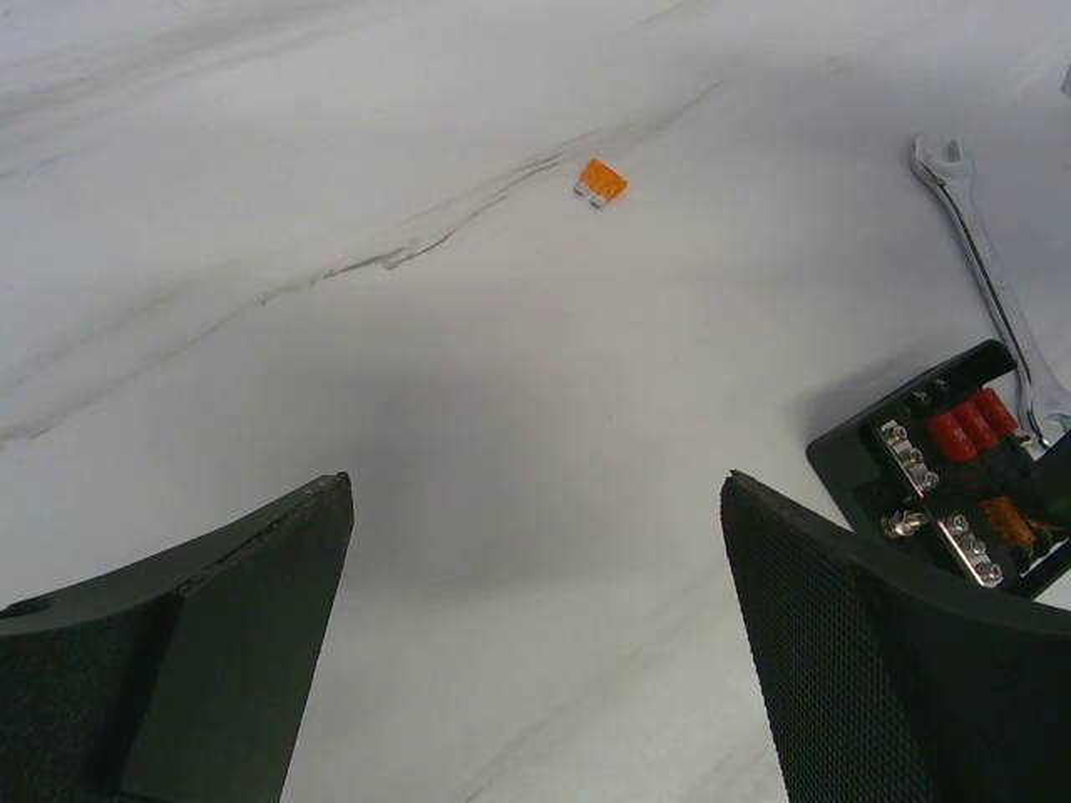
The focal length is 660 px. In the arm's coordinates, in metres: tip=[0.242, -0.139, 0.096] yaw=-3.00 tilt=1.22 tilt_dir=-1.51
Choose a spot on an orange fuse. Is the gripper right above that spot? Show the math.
Orange fuse: pixel (599, 184)
Spot straight below the gripper: (464, 535)
Offset right in the picture ≈ 0.054 m
Offset up in the picture ≈ 0.152 m
Picture right, in the arm's axes = (cos(yaw), sin(yaw)) = (cos(-3.00), sin(-3.00)) = (-0.990, -0.141)
Picture up, in the arm's axes = (-sin(yaw), cos(yaw)) = (0.141, -0.990)
Move = offset right × picture right + offset up × picture up = 0.054 × (-0.990, -0.141) + 0.152 × (0.141, -0.990) = (-0.032, -0.158) m
Goal = tip + move = (0.242, -0.139) + (-0.032, -0.158) = (0.210, -0.297) m
Length of the move = √((-0.032)² + (-0.158)²) = 0.161 m
Lined up (within 0.02 m)? 0.161 ≥ 0.02, so no
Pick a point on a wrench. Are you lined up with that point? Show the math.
Wrench: pixel (1043, 409)
Spot straight below the gripper: (464, 535)
Offset right in the picture ≈ 0.258 m
Offset up in the picture ≈ 0.060 m
Picture right, in the arm's axes = (cos(yaw), sin(yaw)) = (cos(-3.00), sin(-3.00)) = (-0.990, -0.141)
Picture up, in the arm's axes = (-sin(yaw), cos(yaw)) = (0.141, -0.990)
Move = offset right × picture right + offset up × picture up = 0.258 × (-0.990, -0.141) + 0.060 × (0.141, -0.990) = (-0.247, -0.096) m
Goal = tip + move = (0.242, -0.139) + (-0.247, -0.096) = (-0.005, -0.235) m
Length of the move = √((-0.247)² + (-0.096)²) = 0.265 m
Lined up (within 0.02 m)? 0.265 ≥ 0.02, so no
